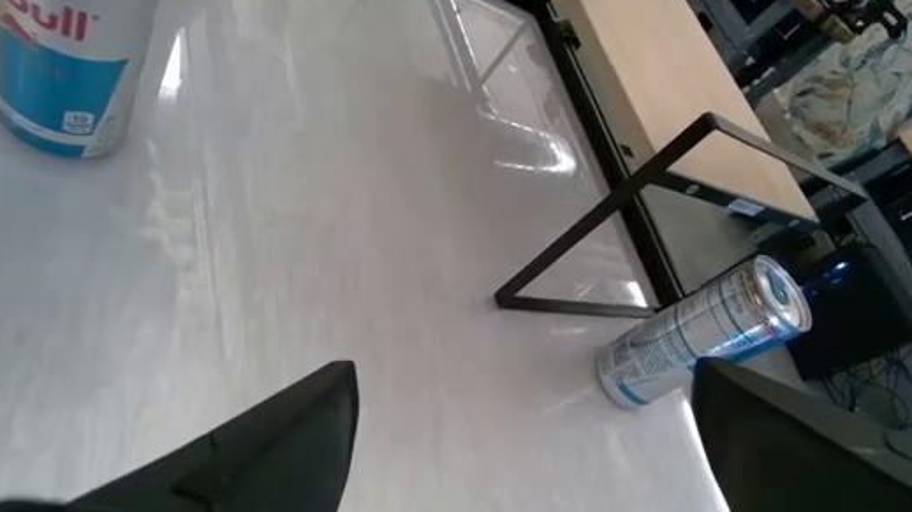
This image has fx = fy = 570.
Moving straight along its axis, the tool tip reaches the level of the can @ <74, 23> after 141 millimetres.
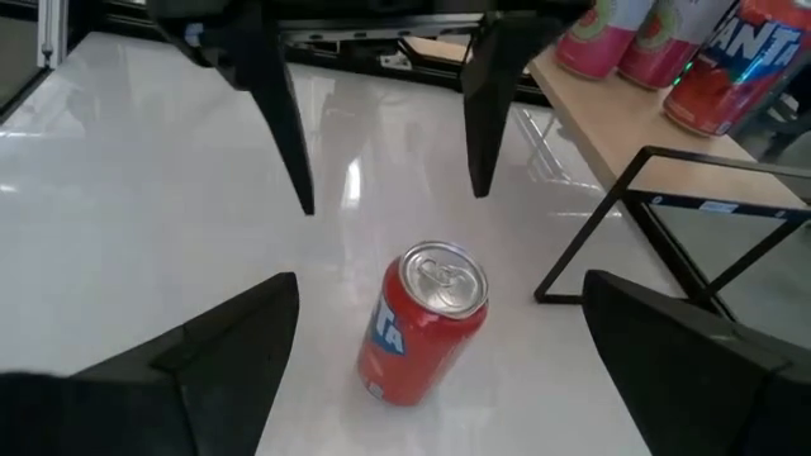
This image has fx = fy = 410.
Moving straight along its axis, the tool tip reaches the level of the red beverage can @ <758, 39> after 276 millimetres.
